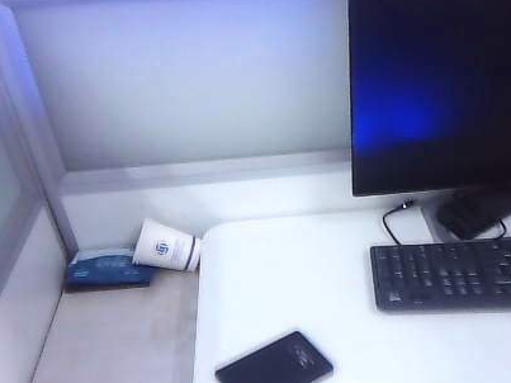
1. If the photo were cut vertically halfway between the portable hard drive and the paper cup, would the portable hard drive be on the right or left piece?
right
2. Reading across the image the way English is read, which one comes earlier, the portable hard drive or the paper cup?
the paper cup
